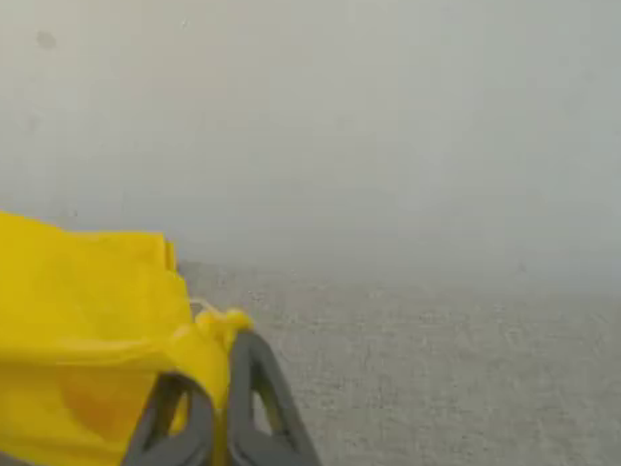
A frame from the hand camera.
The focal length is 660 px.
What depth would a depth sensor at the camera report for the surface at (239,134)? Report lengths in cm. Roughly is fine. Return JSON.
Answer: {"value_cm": 35}
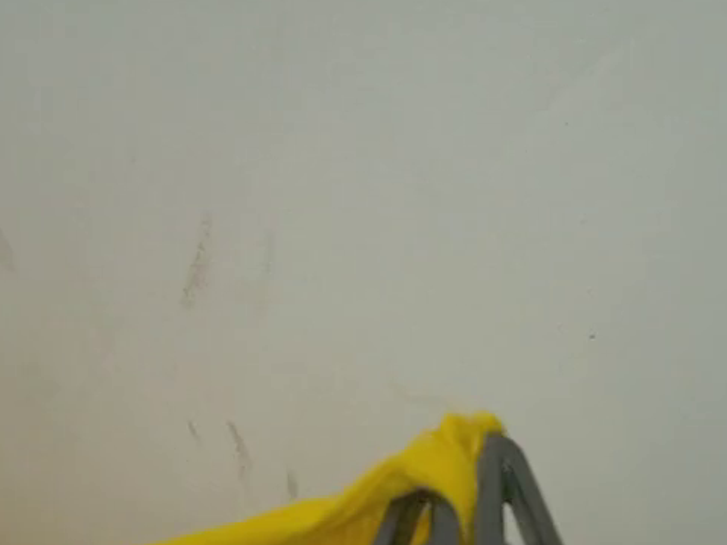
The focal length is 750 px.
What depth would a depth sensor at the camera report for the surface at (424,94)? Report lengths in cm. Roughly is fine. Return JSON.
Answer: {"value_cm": 20}
